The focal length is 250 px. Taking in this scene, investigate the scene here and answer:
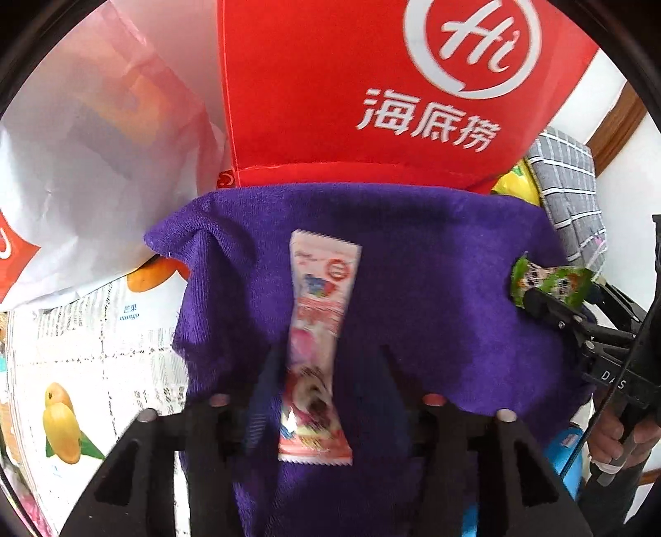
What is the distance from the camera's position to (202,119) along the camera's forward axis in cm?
12.4

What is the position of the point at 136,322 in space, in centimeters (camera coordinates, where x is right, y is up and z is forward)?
(-12.1, -2.3, 12.8)

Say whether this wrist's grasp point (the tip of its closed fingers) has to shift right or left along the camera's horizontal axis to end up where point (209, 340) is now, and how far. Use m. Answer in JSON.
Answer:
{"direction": "left", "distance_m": 0.052}

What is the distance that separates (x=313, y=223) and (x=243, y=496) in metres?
0.154

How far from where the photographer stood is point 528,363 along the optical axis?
158mm

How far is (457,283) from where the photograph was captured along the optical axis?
0.174 m

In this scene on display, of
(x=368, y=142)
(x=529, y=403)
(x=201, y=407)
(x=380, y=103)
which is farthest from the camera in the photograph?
(x=529, y=403)

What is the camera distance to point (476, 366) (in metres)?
0.151

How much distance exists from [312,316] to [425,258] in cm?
10.4

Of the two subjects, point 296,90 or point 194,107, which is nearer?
point 296,90

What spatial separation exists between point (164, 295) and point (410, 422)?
0.152 m

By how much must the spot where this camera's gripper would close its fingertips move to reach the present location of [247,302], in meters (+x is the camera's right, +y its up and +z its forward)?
(-0.045, 0.026, 0.010)

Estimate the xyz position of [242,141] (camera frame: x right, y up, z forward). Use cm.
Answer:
(-4.2, 7.3, 10.7)

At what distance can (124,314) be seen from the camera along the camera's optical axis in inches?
5.04

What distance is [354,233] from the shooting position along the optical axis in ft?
0.552

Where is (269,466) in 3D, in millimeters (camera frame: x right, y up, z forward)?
(-29, -92, 105)

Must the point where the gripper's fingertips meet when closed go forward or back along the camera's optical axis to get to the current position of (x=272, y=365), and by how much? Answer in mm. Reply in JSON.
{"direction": "back", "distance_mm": 26}

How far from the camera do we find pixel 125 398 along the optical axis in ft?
0.357

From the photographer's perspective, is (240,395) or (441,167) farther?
(441,167)

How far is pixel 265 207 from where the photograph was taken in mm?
139

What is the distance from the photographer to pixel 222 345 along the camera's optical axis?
111 millimetres

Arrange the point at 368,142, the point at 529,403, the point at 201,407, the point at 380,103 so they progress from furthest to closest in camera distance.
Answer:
the point at 529,403
the point at 368,142
the point at 380,103
the point at 201,407

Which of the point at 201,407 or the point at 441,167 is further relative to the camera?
the point at 441,167

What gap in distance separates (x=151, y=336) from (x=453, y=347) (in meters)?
0.196

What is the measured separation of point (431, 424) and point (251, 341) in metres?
0.099

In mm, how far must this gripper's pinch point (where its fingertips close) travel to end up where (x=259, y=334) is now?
39

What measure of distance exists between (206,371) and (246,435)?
0.037m
